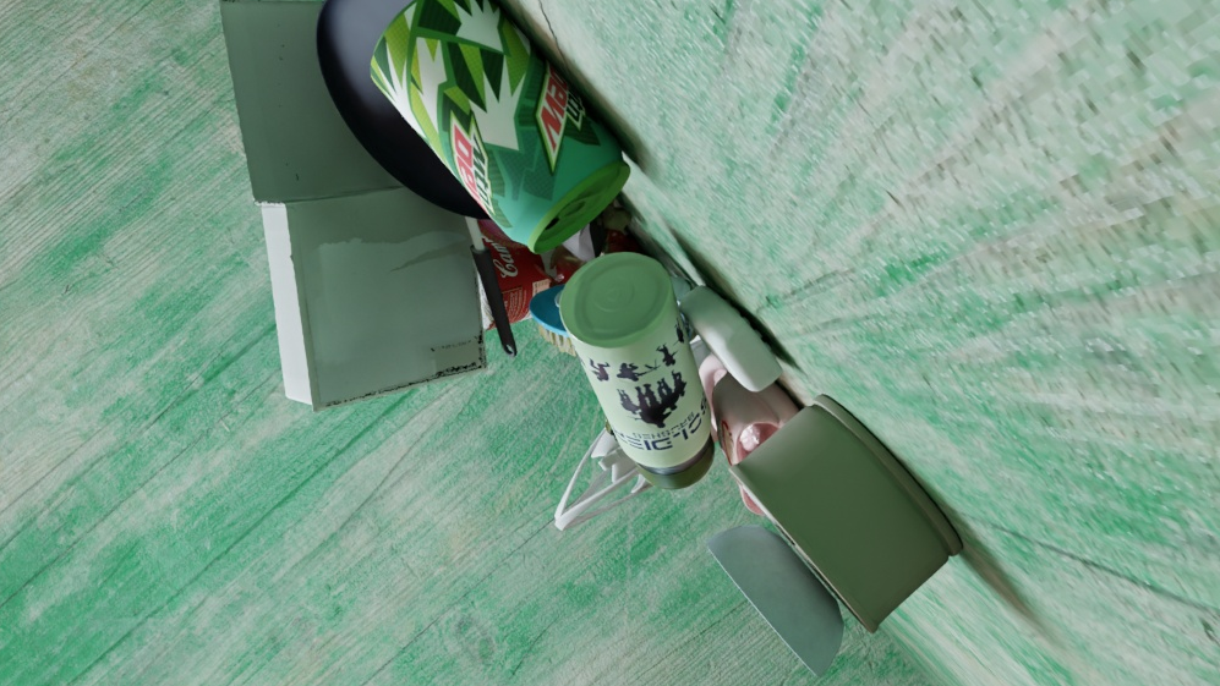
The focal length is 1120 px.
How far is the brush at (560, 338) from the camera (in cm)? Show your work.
Opposite edges: (529, 302), (700, 356)
Actual size across the line of sight ≈ 14.0 cm
Apparent size = √((700 − 529)² + (356 − 302)²) = 179 px
Depth = focal length × actual size / apparent size = 1120 × 14.0 / 179 = 87.6 cm
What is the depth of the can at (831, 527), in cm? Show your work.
Opposite edges: (778, 429), (917, 589)
Actual size across the line of sight ≈ 12.8 cm
Apparent size = √((917 − 778)² + (589 − 429)²) = 212 px
Depth = focal length × actual size / apparent size = 1120 × 12.8 / 212 = 67.6 cm
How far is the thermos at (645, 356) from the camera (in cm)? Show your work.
Opposite edges: (598, 257), (693, 484)
Actual size across the line of sight ≈ 17.8 cm
Apparent size = √((693 − 598)² + (484 − 257)²) = 246 px
Depth = focal length × actual size / apparent size = 1120 × 17.8 / 246 = 81.0 cm
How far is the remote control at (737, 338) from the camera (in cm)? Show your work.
Opposite edges: (692, 288), (770, 385)
Actual size across the line of sight ≈ 8.2 cm
Apparent size = √((770 − 692)² + (385 − 288)²) = 124 px
Depth = focal length × actual size / apparent size = 1120 × 8.2 / 124 = 74.1 cm
